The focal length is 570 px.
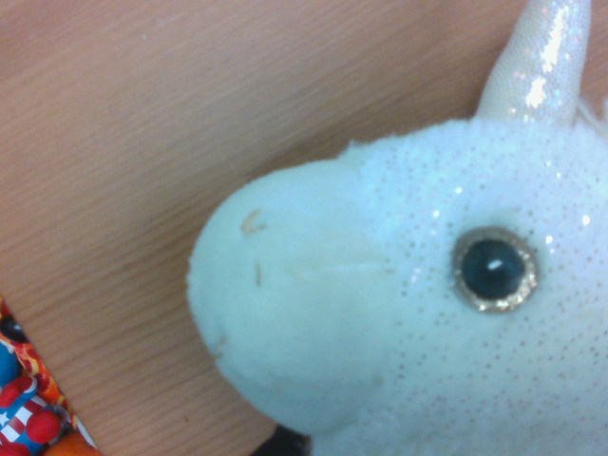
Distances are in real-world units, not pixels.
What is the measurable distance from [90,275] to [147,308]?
15 millimetres

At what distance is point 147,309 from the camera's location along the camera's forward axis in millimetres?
136

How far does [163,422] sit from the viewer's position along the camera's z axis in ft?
0.463

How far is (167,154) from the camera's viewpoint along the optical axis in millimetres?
130

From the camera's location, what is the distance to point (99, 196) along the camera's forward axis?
0.433 ft

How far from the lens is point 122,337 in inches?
5.42

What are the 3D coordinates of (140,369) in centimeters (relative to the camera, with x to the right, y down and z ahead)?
(-4.0, 3.5, 13.9)

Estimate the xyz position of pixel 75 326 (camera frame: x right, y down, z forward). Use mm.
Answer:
(-54, 25, 137)

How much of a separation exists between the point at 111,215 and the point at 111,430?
0.174 feet

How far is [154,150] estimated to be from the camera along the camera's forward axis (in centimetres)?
13.0

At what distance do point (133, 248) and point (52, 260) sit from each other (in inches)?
0.75

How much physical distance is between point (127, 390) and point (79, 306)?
2.4 cm

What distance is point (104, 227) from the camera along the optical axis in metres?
0.133

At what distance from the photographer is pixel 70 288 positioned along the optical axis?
13.6 cm

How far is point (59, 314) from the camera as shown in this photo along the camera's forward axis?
0.137 m

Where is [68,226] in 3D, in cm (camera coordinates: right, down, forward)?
(-5.4, 0.1, 13.3)
